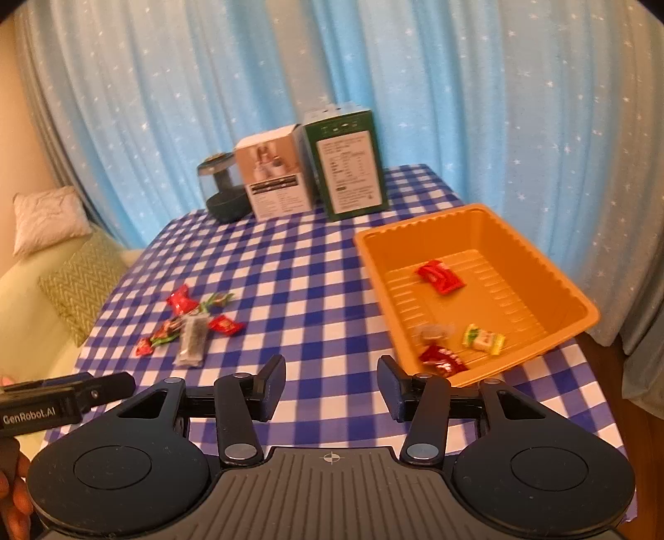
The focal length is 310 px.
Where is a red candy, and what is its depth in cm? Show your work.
Location: (436, 272)
Edges: (425, 263), (455, 289)
Size in the image = sqrt((455 - 425)**2 + (289 - 263)**2) = 40 px
Actual size ~ 5.4 cm
Depth = focal length * actual size / size in the image = 310 * 5.4 / 40 = 41.9 cm
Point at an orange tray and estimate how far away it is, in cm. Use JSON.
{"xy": [515, 293], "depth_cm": 36.2}
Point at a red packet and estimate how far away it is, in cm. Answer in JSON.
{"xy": [224, 325], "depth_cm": 42.5}
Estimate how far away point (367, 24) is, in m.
0.566
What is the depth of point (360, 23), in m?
0.582
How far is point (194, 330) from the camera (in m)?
0.417
